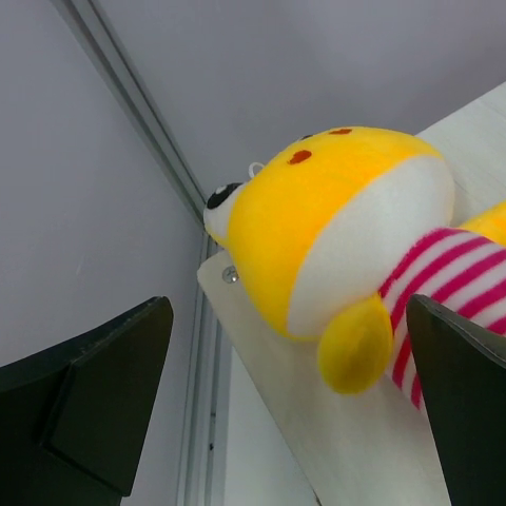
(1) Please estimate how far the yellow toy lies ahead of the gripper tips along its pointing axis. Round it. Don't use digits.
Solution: four centimetres
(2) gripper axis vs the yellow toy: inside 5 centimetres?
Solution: yes
